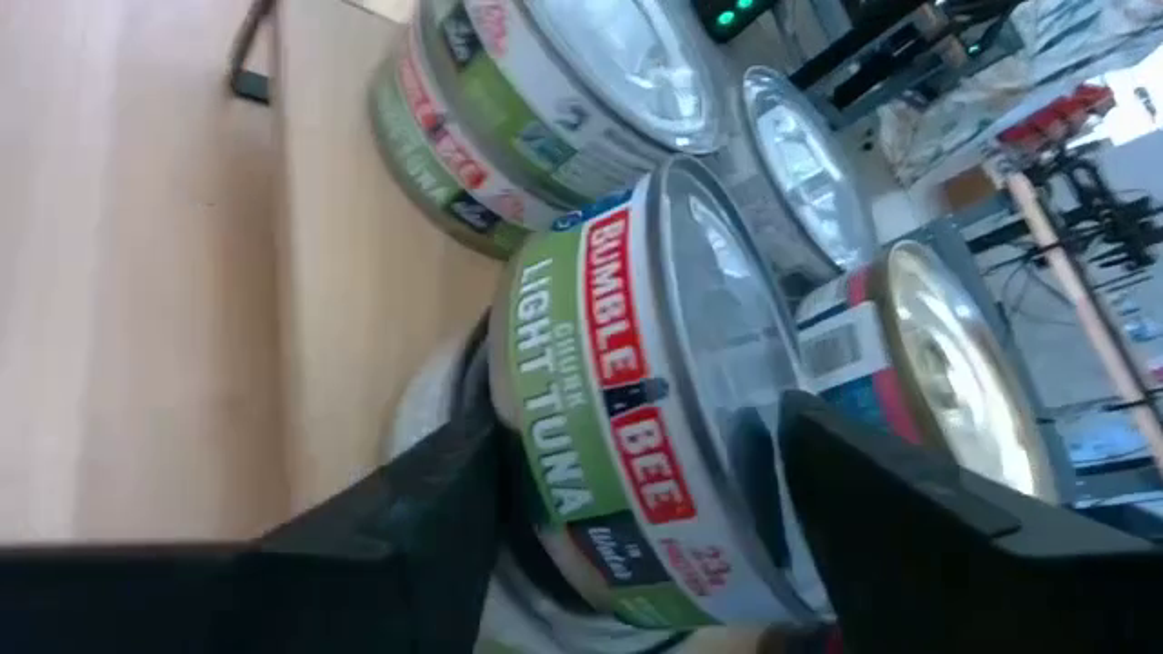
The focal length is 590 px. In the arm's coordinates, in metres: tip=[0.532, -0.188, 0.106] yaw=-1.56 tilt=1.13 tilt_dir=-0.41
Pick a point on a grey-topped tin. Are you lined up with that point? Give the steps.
Grey-topped tin: at (618, 418)
Going straight down, the gripper lands at: (636, 428)
Offset right in the picture ≈ -0.020 m
Offset up in the picture ≈ -0.011 m
Picture right, in the arm's axes = (cos(yaw), sin(yaw)) = (cos(-1.56), sin(-1.56)) = (0.011, -1.000)
Picture up, in the arm's axes = (-sin(yaw), cos(yaw)) = (1.000, 0.011)
Move = offset right × picture right + offset up × picture up = -0.020 × (0.011, -1.000) + (-0.011) × (1.000, 0.011) = (-0.011, 0.020) m
New position = tip + move = (0.532, -0.188) + (-0.011, 0.020) = (0.521, -0.168) m
Distance to move = √((-0.011)² + 0.020²) = 0.023 m
Lined up (within 0.02 m)? 0.023 ≥ 0.02, so no
